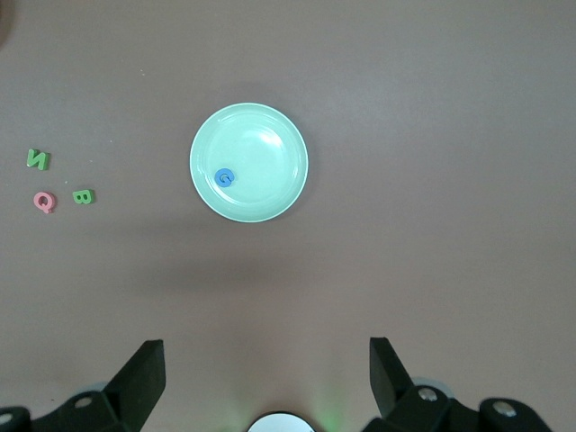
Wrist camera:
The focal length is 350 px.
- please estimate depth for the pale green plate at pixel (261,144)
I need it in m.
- 0.596 m
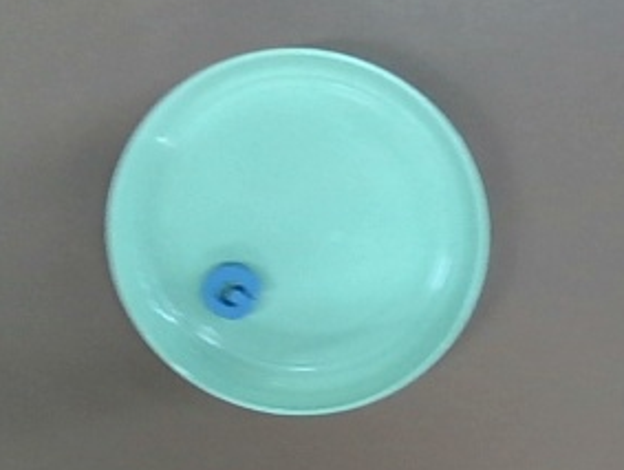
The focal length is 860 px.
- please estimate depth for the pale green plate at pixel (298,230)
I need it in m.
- 0.471 m
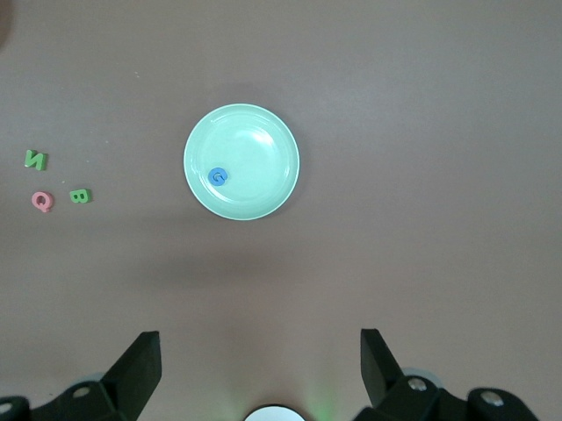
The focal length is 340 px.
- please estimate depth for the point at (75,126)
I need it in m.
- 0.600 m
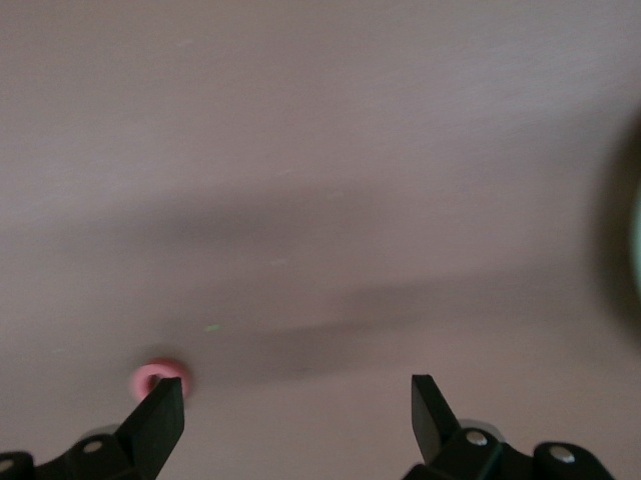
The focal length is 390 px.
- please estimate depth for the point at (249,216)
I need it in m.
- 0.226 m
